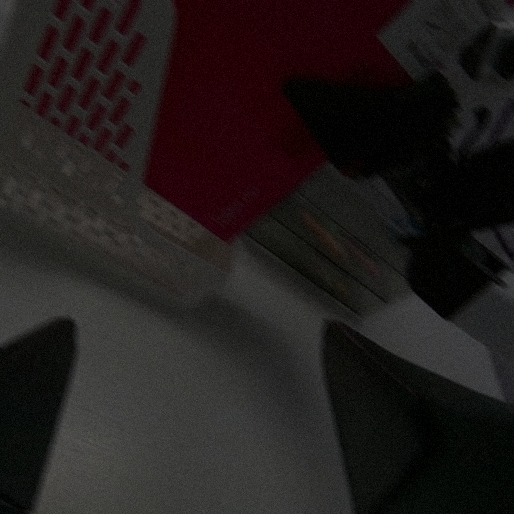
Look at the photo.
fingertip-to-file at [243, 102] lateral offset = 2.9 centimetres right
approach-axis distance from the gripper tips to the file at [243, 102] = 24.8 centimetres
